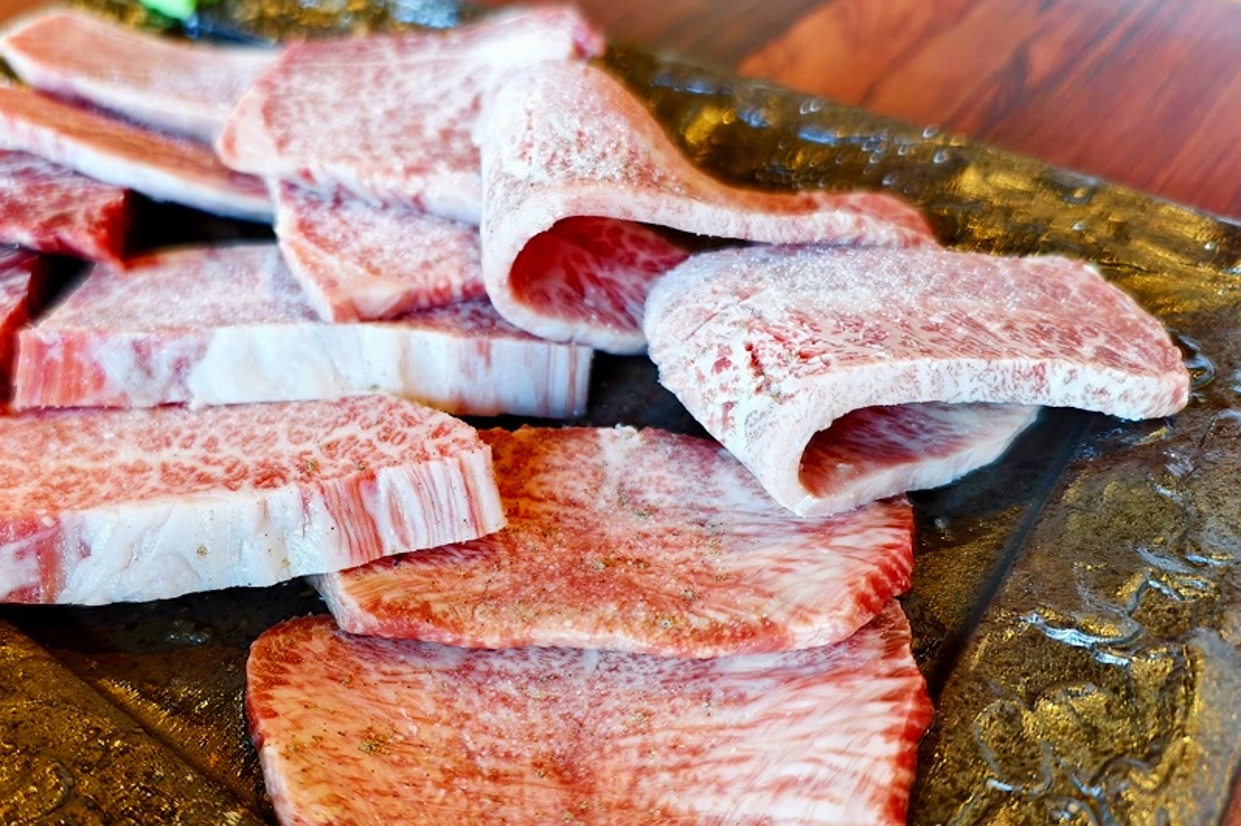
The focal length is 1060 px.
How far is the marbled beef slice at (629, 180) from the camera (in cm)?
20.9
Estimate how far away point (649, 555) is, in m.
0.172
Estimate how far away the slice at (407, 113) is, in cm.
23.3
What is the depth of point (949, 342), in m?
0.165
